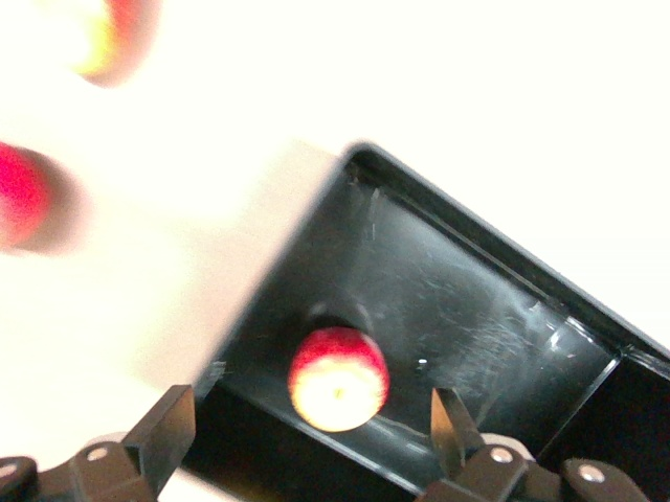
the apple near <337, 379> width, estimated (centimetres): 7.4
nearer to lens (the apple near <337, 379> / the box near <482, 314>): apple
